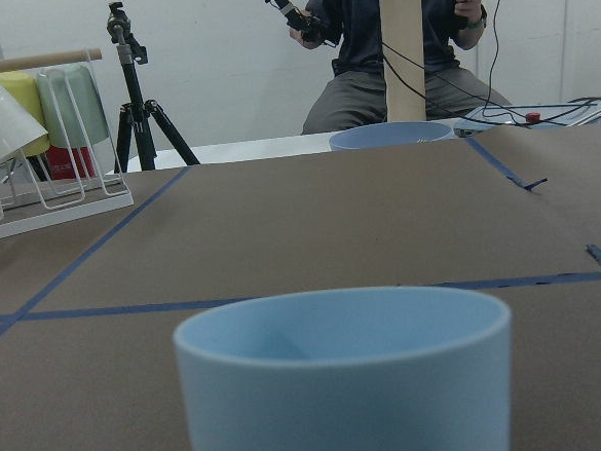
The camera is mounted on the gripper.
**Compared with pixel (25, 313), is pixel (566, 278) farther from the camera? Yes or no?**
No.

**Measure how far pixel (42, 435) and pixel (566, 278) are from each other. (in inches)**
11.9 inches.

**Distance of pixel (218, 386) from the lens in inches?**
4.9 inches.

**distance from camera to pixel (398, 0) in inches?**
44.8 inches.

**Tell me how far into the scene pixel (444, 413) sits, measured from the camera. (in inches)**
4.9 inches.

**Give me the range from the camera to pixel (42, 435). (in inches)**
9.0 inches.

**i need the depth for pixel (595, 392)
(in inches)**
8.1 inches.

